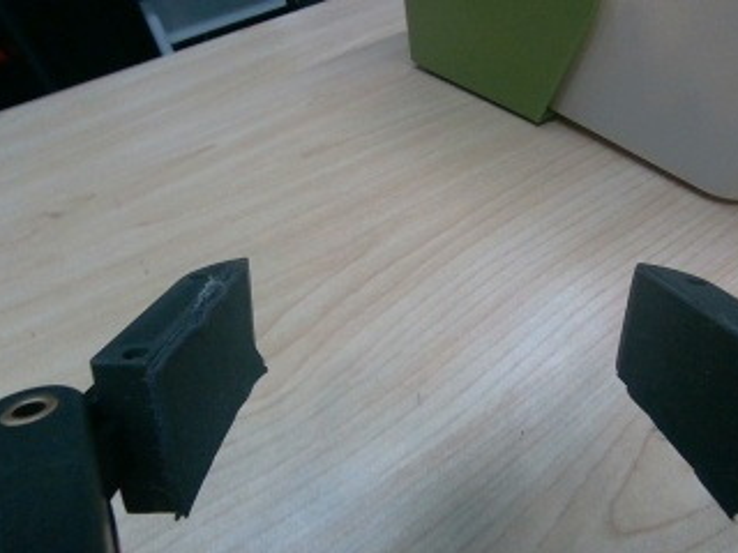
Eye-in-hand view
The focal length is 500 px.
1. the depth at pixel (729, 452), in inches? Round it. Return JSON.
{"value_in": 3}
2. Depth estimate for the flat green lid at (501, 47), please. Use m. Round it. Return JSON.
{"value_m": 0.25}
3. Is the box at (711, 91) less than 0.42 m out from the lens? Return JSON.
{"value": true}
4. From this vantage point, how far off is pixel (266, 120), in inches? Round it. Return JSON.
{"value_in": 12}
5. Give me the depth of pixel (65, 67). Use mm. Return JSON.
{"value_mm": 1296}
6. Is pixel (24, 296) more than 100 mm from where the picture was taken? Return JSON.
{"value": true}
